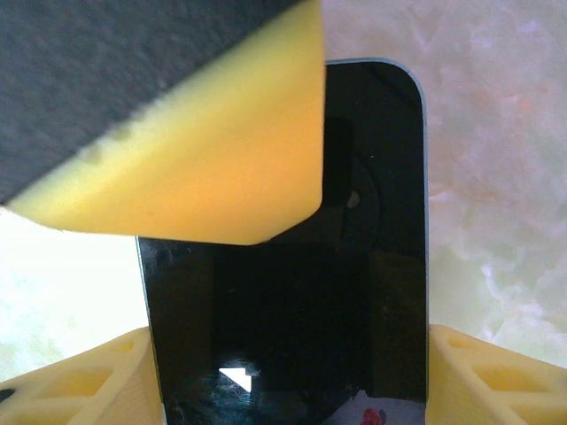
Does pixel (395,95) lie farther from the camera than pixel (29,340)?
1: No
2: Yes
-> 1
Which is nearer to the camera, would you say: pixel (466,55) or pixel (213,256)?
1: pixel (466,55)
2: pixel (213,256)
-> 2
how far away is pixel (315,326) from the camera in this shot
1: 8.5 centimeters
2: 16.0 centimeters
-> 1
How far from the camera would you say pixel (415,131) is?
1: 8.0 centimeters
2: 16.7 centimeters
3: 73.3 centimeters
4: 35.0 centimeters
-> 1
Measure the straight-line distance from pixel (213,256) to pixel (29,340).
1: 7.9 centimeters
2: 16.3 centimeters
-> 2
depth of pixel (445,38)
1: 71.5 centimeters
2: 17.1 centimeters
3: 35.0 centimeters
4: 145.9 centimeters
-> 2
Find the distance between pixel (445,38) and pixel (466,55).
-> 1.4 centimeters
